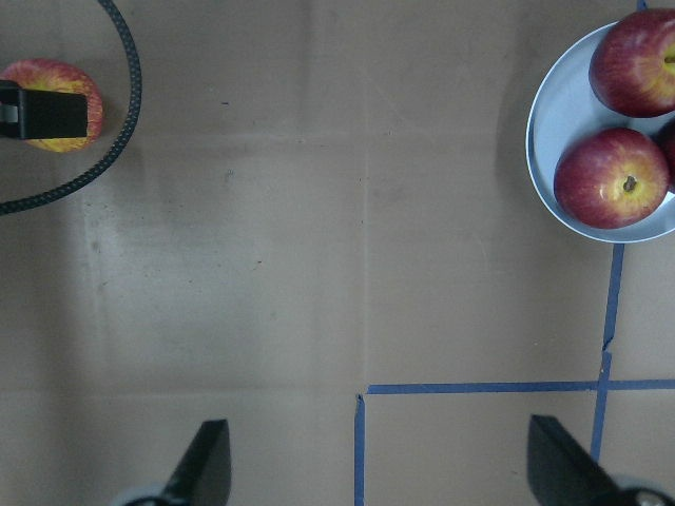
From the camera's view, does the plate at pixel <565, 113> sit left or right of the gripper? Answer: right
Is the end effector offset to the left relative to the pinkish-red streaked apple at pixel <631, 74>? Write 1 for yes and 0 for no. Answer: 1
